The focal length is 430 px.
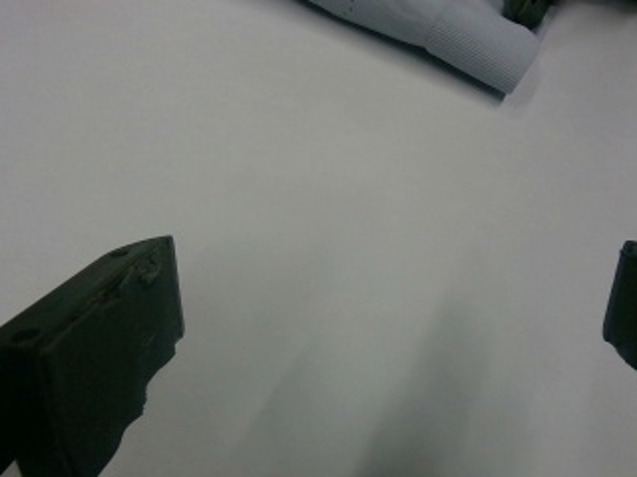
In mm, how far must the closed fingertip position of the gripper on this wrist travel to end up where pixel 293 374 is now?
51

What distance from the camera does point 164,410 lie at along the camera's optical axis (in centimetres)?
13.0

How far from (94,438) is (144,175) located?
13.2 cm

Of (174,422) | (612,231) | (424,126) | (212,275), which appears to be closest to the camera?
(174,422)

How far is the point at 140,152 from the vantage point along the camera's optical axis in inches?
7.41

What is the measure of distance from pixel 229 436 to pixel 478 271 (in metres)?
0.107

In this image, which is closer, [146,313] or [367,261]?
[146,313]

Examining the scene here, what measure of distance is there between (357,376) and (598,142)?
0.612ft

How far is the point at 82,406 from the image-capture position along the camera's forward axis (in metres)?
0.064

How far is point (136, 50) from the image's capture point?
9.02 inches

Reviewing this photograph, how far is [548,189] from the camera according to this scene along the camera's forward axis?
19.6 cm

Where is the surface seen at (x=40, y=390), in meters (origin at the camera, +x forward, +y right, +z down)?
(0.058, -0.036, 0.020)

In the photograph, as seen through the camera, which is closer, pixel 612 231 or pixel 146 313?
pixel 146 313

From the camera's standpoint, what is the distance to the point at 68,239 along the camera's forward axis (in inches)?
6.35

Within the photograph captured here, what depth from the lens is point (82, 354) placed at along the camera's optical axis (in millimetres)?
64

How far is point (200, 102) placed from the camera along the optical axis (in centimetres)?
21.0

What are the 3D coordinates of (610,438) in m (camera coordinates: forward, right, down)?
(0.132, 0.095, 0.065)

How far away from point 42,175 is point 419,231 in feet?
0.494

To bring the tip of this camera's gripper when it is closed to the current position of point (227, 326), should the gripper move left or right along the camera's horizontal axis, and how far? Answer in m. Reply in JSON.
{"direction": "left", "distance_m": 0.048}

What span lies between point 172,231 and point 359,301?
0.074m

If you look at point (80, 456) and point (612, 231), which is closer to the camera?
point (80, 456)

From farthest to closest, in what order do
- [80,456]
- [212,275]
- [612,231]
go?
[612,231], [212,275], [80,456]

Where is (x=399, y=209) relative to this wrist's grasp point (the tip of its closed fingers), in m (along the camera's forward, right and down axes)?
(0.069, 0.016, -0.020)

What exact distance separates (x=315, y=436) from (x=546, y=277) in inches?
4.30

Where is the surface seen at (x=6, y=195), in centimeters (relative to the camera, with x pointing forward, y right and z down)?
(17.0, -11.6, -1.6)

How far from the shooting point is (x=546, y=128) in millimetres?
222

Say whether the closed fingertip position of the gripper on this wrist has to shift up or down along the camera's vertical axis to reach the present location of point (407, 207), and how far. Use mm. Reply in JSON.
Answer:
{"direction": "up", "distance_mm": 21}
